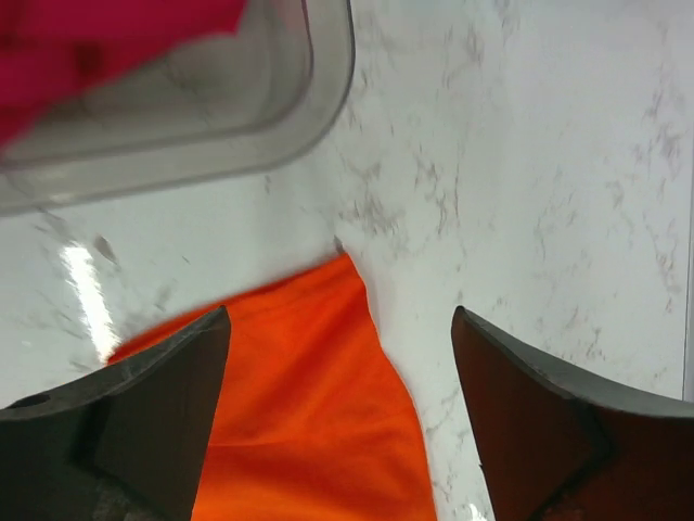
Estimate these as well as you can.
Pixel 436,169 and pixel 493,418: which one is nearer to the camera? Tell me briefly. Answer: Comparing pixel 436,169 with pixel 493,418, the nearer to the camera is pixel 493,418.
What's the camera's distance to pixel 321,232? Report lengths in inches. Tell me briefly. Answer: Along the camera's viewing axis, pixel 321,232 is 9.9 inches out.
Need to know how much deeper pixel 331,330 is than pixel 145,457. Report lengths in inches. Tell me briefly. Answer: The additional distance from the camera to pixel 331,330, beyond pixel 145,457, is 6.8 inches.
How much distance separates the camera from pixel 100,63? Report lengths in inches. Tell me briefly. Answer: Pixel 100,63 has a depth from the camera of 7.1 inches.
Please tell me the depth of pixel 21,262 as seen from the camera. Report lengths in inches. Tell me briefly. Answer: The z-distance from the camera to pixel 21,262 is 8.4 inches.
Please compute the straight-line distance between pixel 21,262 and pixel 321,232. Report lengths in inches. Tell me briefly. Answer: Measured in 3D, the distance from pixel 21,262 to pixel 321,232 is 6.2 inches.
